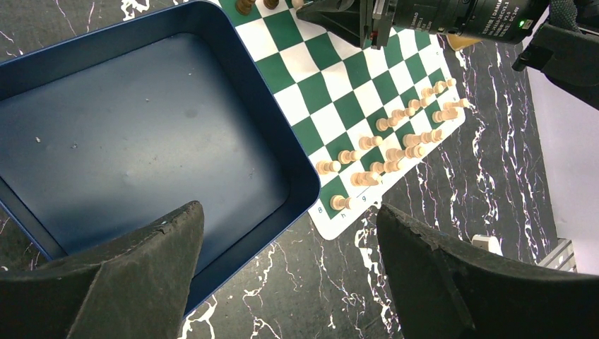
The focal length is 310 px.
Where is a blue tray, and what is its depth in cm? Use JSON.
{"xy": [144, 126], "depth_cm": 24.8}
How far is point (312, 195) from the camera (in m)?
0.271
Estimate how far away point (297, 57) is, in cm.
32.9
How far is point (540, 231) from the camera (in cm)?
60.7
